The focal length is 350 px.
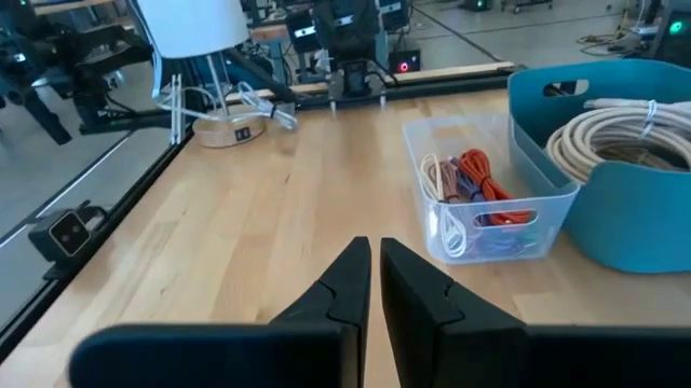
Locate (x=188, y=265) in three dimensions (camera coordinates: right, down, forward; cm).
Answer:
(-17.8, 8.3, 40.2)

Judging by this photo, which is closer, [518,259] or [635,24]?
[518,259]

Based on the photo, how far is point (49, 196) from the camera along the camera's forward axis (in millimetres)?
2299

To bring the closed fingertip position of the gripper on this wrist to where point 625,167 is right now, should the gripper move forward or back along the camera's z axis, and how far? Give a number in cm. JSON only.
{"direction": "forward", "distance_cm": 15.2}

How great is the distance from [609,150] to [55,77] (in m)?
0.959

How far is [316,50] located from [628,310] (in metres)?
0.533

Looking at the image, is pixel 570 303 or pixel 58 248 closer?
pixel 570 303

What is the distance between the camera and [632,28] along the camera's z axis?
3279mm

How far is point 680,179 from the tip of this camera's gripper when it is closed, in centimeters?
26.3

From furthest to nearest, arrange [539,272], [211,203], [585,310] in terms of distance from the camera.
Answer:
[211,203] > [539,272] > [585,310]

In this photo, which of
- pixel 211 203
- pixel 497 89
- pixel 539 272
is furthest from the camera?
pixel 497 89

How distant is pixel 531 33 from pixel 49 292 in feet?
15.006

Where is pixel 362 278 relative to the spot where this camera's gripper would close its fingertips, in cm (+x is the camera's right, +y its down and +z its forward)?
(-0.7, 0.0, -3.2)

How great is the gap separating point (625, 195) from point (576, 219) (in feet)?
0.213

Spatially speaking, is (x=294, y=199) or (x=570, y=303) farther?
(x=294, y=199)

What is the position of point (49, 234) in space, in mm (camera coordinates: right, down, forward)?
(-334, 47, 394)

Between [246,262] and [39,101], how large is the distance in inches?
22.90

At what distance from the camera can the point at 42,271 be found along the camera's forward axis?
418 millimetres

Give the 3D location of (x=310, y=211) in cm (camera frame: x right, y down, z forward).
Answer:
(-4.4, 2.4, 46.1)

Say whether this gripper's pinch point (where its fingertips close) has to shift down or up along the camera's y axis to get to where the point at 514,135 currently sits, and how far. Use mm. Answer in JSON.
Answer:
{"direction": "up", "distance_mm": 90}

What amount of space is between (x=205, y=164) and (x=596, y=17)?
513.6 centimetres

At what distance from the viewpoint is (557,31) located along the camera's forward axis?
12.383ft

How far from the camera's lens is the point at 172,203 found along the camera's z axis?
1.705 ft

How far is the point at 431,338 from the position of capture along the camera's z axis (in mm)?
65

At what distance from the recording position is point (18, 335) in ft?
1.145

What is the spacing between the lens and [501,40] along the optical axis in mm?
3769

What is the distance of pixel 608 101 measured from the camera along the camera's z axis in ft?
1.314
